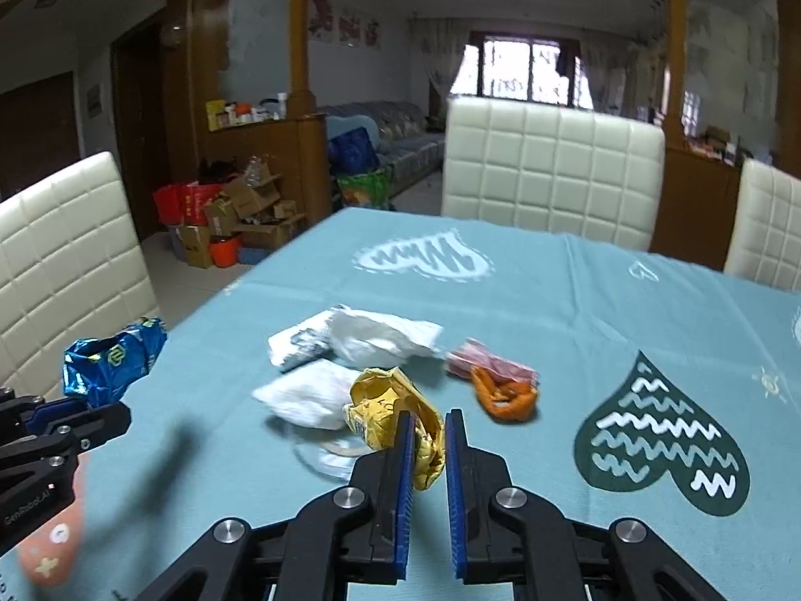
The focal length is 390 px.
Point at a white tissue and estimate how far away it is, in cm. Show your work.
Position in the image: (367, 339)
Opposite edges: (329, 333), (436, 350)
Apparent size = √((436 − 329)² + (350 − 333)²) = 108 px
True size ≈ 8.0 cm
Depth = focal length × true size ÷ apparent size = 390 × 8.0 ÷ 108 = 28.9 cm
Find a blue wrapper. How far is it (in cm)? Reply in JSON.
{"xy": [99, 368], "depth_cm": 14.4}
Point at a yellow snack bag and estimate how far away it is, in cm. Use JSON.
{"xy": [380, 393], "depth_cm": 15.9}
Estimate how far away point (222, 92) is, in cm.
201.4
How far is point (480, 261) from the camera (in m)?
0.463
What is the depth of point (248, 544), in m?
0.062
